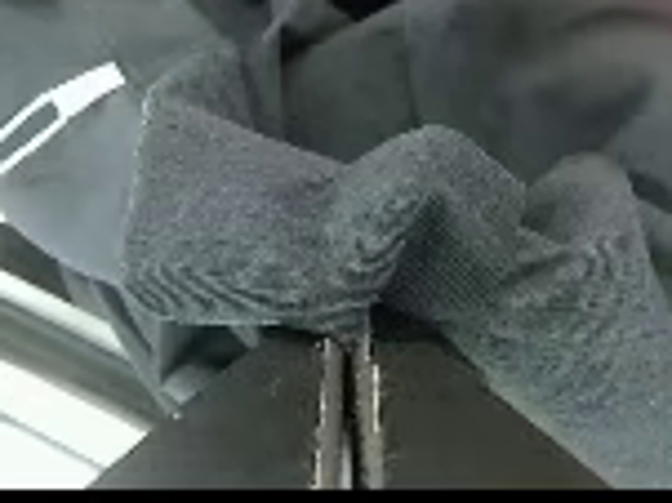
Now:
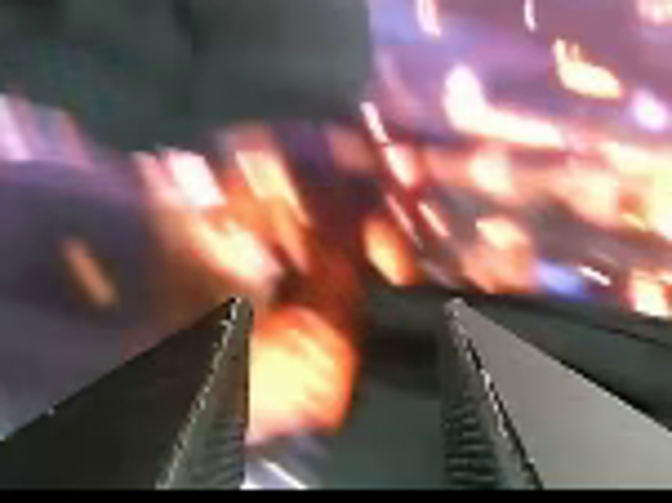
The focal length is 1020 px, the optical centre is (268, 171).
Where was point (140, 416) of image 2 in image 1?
on the gripper
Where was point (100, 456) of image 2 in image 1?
on the gripper
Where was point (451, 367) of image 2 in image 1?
on the gripper
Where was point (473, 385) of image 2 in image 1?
on the gripper
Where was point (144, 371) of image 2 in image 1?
on the gripper
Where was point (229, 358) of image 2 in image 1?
on the gripper
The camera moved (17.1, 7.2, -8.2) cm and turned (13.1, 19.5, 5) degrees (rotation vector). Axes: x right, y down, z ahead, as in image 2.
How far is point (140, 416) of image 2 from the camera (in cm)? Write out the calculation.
In image 1: it moves with the camera, so can't triangulate
Depth by eye ≈ 11.6 cm
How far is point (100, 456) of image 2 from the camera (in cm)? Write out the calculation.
In image 1: it moves with the camera, so can't triangulate
Depth by eye ≈ 10.5 cm
